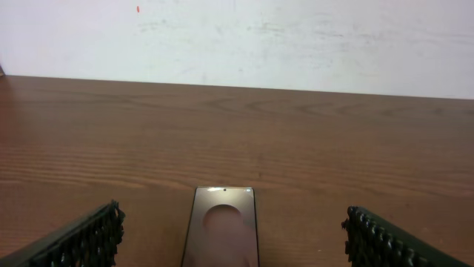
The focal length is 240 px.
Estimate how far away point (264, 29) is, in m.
0.534
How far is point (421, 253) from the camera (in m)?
0.060
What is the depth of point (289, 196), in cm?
32.0
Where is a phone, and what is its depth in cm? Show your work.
Location: (221, 245)
Edges: (188, 226), (256, 226)
Apparent span = 256 - 188 = 68 px
Physical span ≈ 7.8 cm
Distance from the camera = focal length · physical span / apparent span = 240 · 7.8 / 68 = 27.5 cm
